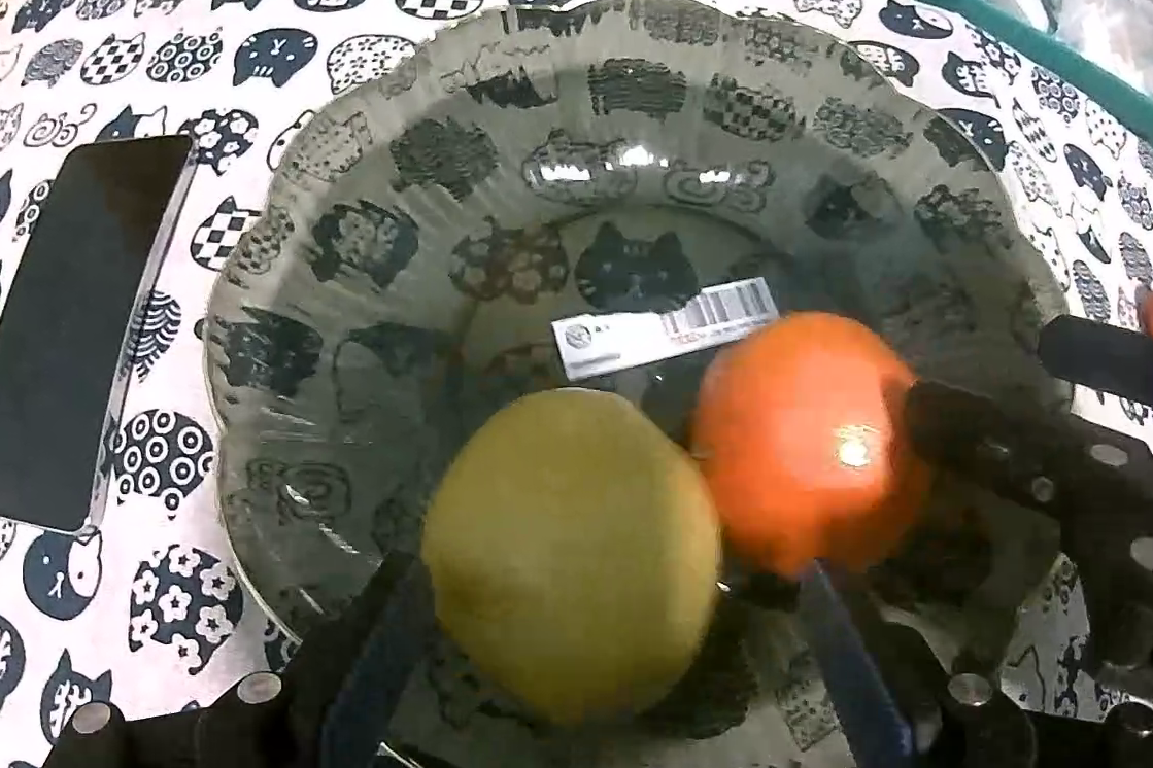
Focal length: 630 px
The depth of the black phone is 0.155 meters.
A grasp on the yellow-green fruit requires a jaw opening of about 0.067 meters.
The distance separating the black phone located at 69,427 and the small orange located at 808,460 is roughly 0.228 meters.
